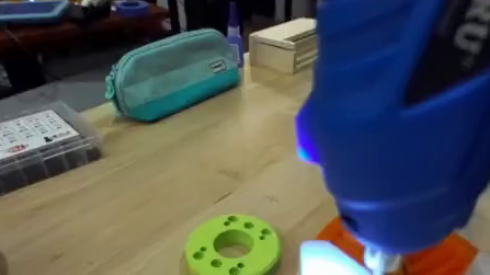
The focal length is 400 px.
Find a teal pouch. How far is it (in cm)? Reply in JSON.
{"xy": [171, 70], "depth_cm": 61.7}
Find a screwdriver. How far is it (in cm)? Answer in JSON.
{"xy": [429, 115], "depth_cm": 9.4}
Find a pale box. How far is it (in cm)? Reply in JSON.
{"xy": [285, 44], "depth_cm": 75.7}
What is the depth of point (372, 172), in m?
0.108
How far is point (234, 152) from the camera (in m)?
0.544
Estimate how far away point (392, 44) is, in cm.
9.2
